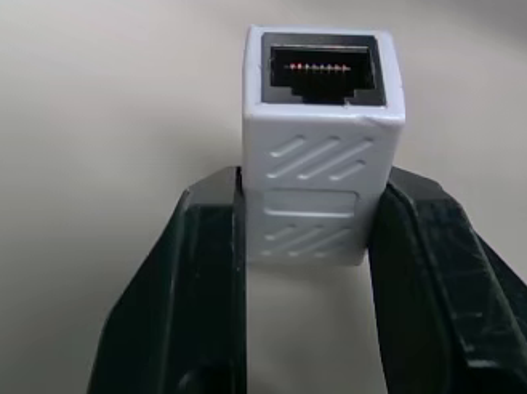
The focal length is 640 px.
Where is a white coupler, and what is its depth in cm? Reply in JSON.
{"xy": [319, 141], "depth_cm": 8.2}
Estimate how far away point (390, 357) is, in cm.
7.6
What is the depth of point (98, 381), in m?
0.061
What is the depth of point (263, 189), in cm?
8.7
